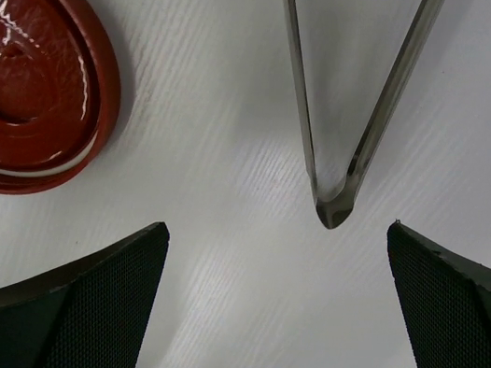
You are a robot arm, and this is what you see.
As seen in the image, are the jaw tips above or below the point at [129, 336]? above
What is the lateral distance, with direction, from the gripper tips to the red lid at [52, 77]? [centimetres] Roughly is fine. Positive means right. -10
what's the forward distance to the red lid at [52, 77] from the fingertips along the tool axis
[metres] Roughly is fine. 0.07
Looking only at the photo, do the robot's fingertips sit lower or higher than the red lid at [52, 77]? lower
